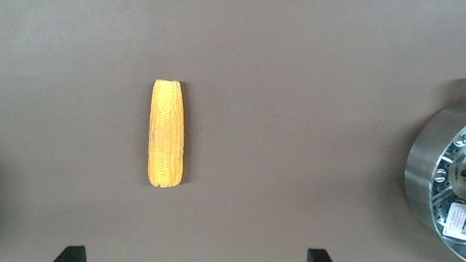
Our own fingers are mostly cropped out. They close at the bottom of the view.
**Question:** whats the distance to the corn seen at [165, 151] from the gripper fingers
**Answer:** That's about 365 millimetres.

